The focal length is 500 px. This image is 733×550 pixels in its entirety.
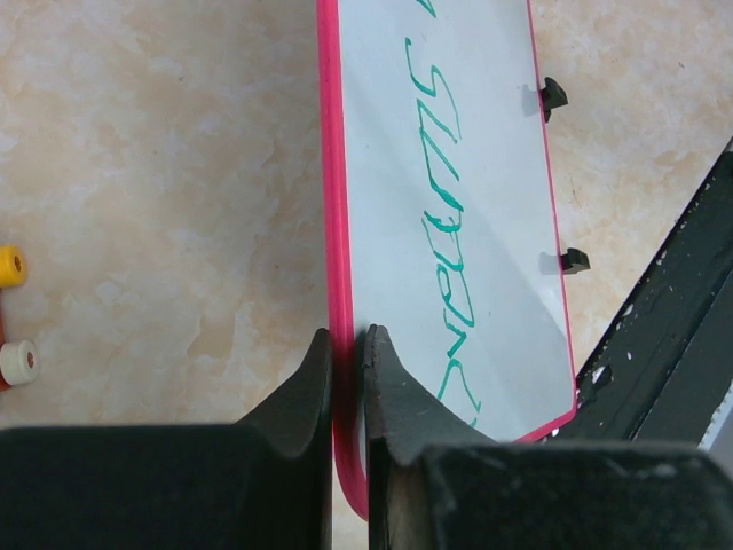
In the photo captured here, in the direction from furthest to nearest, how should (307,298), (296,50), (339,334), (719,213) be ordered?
(719,213), (296,50), (307,298), (339,334)

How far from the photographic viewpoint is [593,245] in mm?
441

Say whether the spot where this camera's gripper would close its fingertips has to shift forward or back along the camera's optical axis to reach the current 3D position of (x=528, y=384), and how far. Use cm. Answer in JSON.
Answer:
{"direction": "forward", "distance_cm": 12.8}

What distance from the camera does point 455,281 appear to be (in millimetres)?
210

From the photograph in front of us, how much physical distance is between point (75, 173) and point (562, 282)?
37.3 cm

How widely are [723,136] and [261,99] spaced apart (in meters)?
0.452

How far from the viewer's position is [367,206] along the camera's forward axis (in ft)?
0.511

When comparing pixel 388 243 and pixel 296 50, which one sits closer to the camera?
pixel 388 243

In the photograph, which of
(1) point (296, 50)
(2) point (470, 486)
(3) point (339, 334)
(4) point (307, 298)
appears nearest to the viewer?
(2) point (470, 486)

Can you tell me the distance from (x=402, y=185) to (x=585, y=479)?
154 millimetres

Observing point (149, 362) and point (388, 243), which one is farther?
point (149, 362)

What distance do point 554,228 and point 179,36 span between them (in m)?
0.330

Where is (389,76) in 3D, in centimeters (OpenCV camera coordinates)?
(0.8, -7.3, 18.2)

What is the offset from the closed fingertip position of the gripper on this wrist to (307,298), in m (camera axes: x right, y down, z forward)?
(-0.041, -0.002, 0.223)

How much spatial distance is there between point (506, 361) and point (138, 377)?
0.245 metres

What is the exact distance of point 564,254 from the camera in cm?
39.9

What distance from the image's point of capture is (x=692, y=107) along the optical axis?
495mm

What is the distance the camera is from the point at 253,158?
0.380m

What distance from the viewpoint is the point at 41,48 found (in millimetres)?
356

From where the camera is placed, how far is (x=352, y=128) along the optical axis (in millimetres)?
154

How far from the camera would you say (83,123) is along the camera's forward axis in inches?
13.96

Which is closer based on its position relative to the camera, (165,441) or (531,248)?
(165,441)

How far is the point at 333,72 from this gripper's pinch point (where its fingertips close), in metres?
0.082

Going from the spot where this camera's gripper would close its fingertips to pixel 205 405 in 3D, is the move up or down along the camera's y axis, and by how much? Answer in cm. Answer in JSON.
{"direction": "down", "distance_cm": 7.2}

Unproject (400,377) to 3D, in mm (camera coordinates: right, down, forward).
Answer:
(7, 22, 105)

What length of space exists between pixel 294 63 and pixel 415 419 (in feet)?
1.249

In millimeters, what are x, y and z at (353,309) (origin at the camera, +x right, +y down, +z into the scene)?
(-4, 10, 141)
